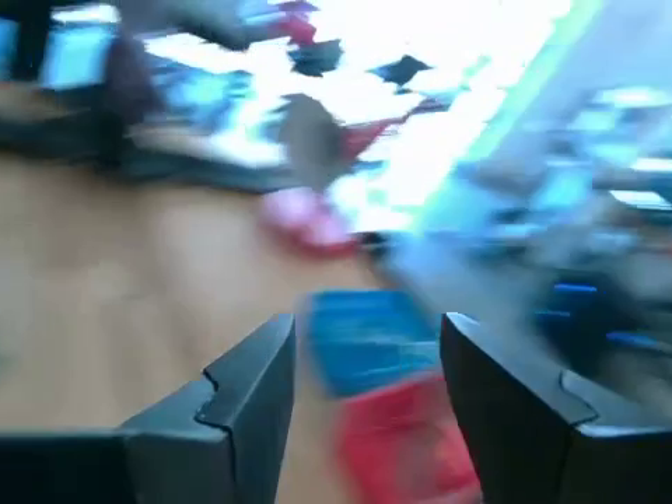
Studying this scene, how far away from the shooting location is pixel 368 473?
0.41 m

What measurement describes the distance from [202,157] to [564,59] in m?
3.17

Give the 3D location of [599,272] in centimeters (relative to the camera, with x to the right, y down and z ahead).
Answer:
(174.3, 13.4, 301.1)

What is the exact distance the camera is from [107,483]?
0.115 ft

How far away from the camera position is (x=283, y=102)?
552 millimetres

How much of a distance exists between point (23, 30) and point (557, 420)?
0.80 meters

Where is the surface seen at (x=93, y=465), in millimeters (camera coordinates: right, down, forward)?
(-19, 16, 35)

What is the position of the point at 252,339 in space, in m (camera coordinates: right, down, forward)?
(-0.016, 0.017, 0.088)

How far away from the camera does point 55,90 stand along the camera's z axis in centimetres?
67.6

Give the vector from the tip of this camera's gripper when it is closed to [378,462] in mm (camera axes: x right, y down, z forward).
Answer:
(30, 175, 309)

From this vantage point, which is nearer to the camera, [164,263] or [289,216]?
[164,263]

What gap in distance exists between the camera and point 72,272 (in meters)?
0.44

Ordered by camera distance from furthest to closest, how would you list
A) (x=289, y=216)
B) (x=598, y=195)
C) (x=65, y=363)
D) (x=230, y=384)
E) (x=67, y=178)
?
(x=598, y=195)
(x=289, y=216)
(x=67, y=178)
(x=65, y=363)
(x=230, y=384)

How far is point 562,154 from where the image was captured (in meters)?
3.21

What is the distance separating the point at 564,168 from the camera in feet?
10.51

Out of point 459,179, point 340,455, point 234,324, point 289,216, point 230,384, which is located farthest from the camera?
point 459,179

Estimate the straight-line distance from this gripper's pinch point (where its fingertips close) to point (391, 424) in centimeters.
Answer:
37.2

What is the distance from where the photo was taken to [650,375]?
2.69 meters

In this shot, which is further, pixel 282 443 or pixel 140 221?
pixel 140 221

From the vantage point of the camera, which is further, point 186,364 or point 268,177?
point 268,177

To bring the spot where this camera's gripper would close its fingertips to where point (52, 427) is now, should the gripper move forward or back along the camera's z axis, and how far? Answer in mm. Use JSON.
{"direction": "forward", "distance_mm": 215}

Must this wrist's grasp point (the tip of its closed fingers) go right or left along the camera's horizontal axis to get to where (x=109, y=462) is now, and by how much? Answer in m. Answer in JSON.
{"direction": "left", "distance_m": 0.027}

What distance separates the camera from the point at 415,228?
3.33 meters

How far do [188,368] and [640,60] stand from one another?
3.55m

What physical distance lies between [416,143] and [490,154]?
555 millimetres

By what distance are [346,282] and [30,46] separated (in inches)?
22.18

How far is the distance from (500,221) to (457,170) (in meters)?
0.51
